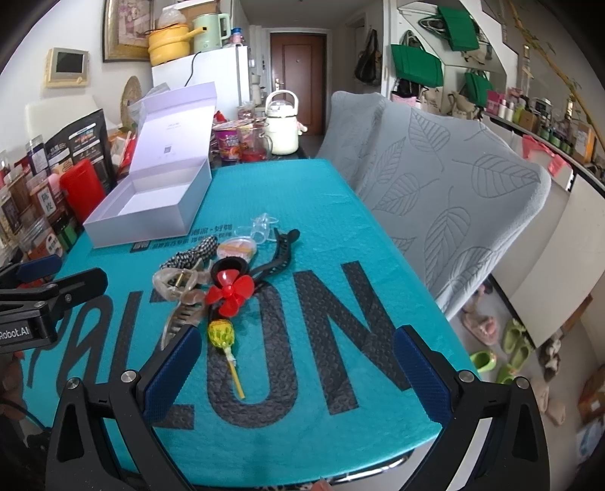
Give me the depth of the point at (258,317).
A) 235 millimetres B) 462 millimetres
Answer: A
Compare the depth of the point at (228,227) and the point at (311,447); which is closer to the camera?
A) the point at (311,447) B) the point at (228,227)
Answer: A
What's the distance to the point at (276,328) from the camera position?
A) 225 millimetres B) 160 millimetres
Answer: A
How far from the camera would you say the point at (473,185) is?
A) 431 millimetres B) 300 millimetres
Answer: B
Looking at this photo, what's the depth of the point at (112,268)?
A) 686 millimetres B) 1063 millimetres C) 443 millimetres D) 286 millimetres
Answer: D
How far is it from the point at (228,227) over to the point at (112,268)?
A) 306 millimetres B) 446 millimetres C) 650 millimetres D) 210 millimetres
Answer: D
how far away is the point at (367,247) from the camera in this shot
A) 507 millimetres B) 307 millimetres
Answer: B
